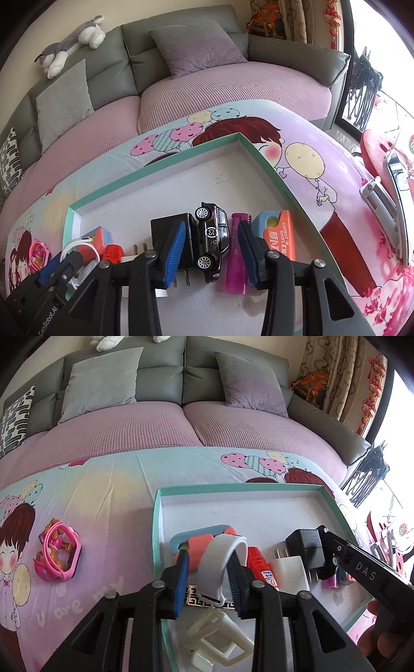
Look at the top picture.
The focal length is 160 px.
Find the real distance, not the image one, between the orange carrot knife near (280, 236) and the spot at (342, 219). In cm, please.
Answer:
8.9 cm
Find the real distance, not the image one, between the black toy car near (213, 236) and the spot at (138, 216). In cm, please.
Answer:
11.2 cm
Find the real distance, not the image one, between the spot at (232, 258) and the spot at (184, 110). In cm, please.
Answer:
37.1 cm
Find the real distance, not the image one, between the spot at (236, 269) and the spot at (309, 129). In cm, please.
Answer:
25.6 cm
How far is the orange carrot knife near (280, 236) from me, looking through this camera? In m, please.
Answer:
0.123 m
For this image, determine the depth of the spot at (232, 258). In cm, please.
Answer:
12.6 cm
